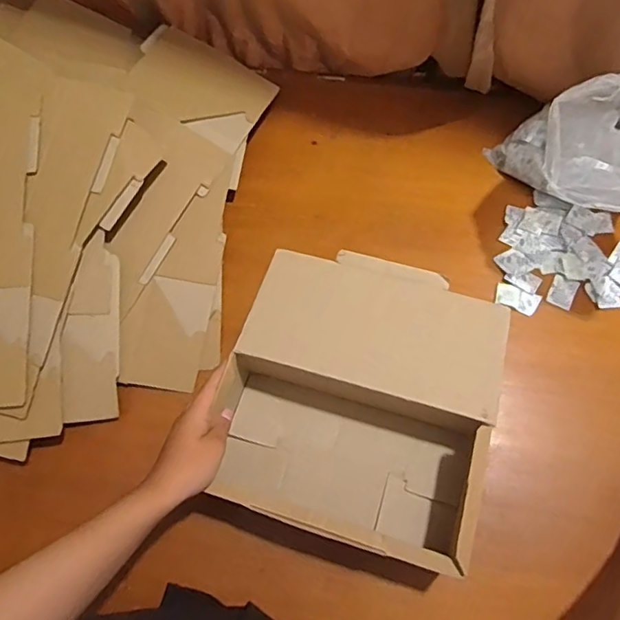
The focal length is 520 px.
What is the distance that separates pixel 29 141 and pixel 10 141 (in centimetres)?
2.1

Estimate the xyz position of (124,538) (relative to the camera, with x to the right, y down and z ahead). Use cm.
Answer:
(-15.4, 19.0, 43.1)

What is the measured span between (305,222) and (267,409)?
0.255 meters

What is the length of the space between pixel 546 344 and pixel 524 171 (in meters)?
0.225

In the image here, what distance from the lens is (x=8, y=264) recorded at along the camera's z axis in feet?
1.904

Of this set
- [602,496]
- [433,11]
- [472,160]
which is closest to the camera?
[602,496]

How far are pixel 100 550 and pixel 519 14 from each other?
69.6 cm

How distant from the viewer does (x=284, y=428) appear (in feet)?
1.940

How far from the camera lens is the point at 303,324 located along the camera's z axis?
55.2 cm

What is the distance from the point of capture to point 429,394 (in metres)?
0.513

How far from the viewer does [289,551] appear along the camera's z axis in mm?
560

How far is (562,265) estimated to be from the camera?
639mm

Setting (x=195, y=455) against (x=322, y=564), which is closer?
(x=195, y=455)

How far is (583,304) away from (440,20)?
37.2 cm

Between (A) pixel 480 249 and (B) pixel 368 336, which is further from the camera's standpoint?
(A) pixel 480 249

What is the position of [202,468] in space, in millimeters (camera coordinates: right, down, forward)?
(-98, 145, 475)

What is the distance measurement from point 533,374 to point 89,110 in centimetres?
60.6

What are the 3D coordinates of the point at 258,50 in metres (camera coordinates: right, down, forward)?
(-0.078, -0.390, 0.780)

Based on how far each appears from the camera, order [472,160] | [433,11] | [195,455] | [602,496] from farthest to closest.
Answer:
[472,160] > [433,11] > [602,496] > [195,455]

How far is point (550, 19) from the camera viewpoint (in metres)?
0.592

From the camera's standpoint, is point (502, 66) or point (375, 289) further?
point (502, 66)

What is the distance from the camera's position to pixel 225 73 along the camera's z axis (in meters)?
0.718

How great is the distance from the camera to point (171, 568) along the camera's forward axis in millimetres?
536
